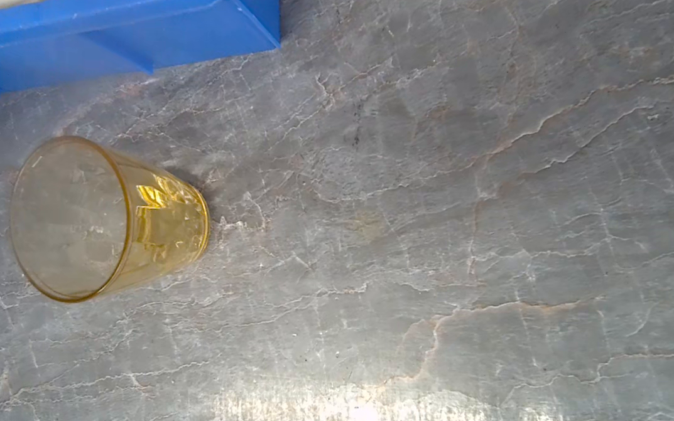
Question: At what distance from the camera does the surface at <343, 196> appear?
(A) 59.4 cm
(B) 126.5 cm
(C) 13.1 cm
(D) 27.9 cm
Answer: (D)

Question: At what distance from the camera does the surface at <671, 41> appear?
(A) 59.9 cm
(B) 23.5 cm
(C) 37.5 cm
Answer: (B)

Question: At what distance from the camera does the surface at <413, 93> appear?
(A) 12.3 cm
(B) 27.0 cm
(C) 59.2 cm
(D) 5.6 cm
Answer: (B)

Question: At what distance from the camera does the surface at <67, 132> appear?
(A) 48.9 cm
(B) 34.7 cm
Answer: (B)

